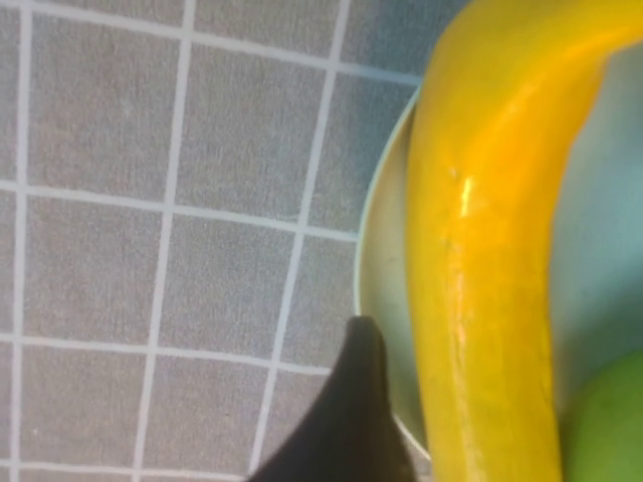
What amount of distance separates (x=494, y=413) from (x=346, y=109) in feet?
0.298

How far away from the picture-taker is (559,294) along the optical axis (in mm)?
193

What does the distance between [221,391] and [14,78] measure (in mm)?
111

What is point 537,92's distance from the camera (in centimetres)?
12.2

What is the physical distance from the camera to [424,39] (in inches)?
6.54

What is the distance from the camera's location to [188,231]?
181 mm

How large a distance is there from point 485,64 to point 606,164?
2.92 inches

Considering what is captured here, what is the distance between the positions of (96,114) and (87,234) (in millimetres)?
35

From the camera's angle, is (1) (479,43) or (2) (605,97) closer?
(1) (479,43)

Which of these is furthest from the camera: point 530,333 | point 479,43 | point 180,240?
point 180,240

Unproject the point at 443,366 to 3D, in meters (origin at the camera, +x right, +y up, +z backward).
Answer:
(0.032, -0.029, -0.157)

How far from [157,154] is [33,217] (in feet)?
0.132

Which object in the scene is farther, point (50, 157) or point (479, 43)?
point (50, 157)

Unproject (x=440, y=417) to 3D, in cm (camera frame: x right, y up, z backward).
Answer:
(3.2, -4.3, -16.2)

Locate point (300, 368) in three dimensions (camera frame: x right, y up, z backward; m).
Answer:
(-0.006, -0.038, -0.201)

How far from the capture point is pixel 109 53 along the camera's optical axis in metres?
0.161

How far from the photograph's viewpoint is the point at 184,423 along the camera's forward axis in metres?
0.206

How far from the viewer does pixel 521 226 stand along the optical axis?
143 millimetres

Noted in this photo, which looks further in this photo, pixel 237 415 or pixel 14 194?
pixel 237 415

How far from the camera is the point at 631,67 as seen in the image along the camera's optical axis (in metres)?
0.168

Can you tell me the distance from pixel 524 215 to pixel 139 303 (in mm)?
116

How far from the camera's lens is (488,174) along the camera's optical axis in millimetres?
133

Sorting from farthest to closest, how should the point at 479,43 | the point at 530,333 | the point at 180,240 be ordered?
the point at 180,240 → the point at 530,333 → the point at 479,43
